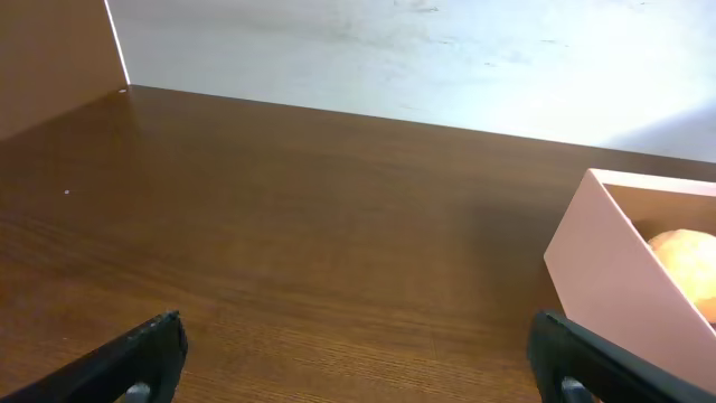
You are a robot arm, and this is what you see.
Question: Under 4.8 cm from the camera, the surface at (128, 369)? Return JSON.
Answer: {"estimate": false}

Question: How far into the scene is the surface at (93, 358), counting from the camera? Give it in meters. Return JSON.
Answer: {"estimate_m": 0.067}

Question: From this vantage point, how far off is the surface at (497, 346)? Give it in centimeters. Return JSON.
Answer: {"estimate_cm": 27.6}

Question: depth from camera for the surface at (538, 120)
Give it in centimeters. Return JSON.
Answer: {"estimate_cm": 57.1}

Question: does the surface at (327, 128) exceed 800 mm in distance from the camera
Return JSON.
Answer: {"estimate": false}

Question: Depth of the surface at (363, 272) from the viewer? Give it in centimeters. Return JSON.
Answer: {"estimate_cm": 32.8}

